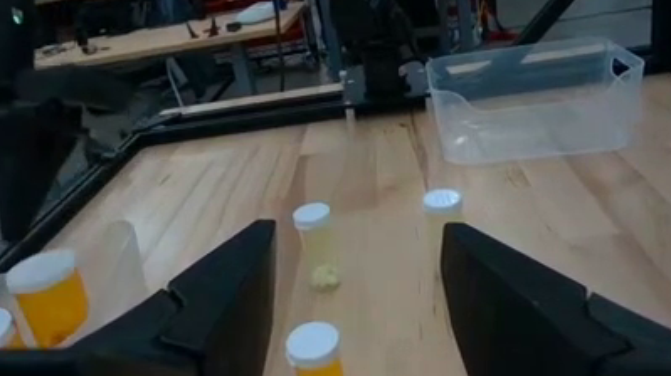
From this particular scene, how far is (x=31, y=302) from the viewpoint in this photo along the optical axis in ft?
1.04

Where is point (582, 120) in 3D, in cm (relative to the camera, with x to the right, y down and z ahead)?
(24.0, -6.7, 53.1)

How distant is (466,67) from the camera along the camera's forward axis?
27.12 inches

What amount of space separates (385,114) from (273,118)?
15.8cm

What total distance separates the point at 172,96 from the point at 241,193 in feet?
9.81

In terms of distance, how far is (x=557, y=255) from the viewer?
0.40 meters

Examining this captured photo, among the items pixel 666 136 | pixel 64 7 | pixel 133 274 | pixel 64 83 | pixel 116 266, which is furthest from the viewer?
pixel 64 7

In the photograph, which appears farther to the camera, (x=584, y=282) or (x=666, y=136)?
(x=666, y=136)

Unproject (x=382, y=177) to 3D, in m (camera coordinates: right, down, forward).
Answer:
(0.048, -0.012, 0.567)

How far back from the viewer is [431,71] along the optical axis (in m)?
0.63

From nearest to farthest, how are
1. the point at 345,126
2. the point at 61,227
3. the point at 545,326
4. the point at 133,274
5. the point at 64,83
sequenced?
the point at 545,326
the point at 64,83
the point at 133,274
the point at 61,227
the point at 345,126

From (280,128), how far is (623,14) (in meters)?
3.16

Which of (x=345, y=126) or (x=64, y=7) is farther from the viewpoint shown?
(x=64, y=7)

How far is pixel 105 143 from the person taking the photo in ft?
2.45

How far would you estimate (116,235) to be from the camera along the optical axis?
0.38 meters

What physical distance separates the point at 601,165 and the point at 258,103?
486 millimetres

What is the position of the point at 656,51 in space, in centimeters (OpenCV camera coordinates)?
(41.1, -17.6, 69.5)

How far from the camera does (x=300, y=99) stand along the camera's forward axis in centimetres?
79.8

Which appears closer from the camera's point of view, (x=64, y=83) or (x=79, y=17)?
(x=64, y=83)

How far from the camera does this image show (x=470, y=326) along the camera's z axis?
95 millimetres

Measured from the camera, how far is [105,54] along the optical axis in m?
2.40

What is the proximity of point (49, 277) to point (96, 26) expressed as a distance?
10.665 feet

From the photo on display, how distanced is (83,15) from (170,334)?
3551 mm
